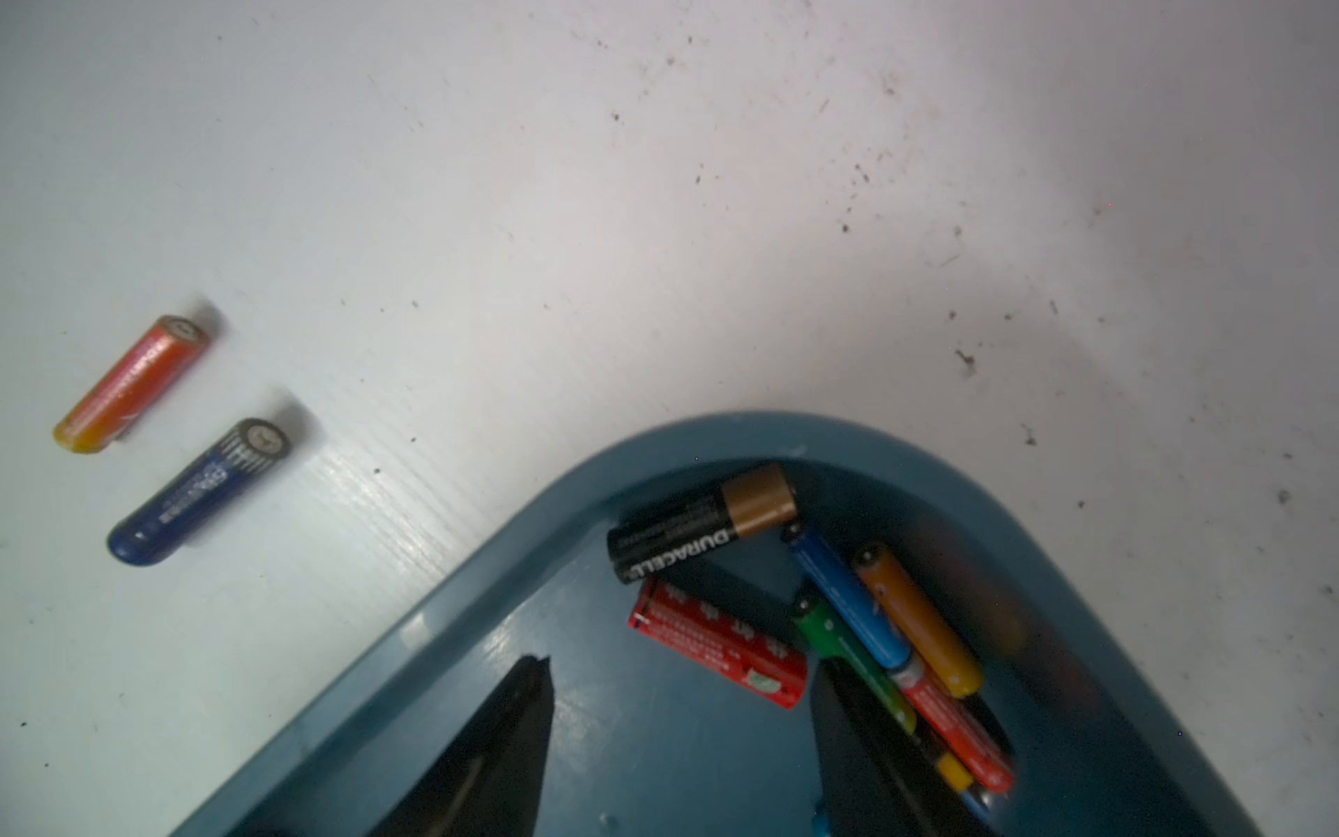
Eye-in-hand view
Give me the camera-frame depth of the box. 6.5 centimeters
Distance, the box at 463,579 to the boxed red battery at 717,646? 7.7 centimeters
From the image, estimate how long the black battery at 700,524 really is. 4.9 centimeters
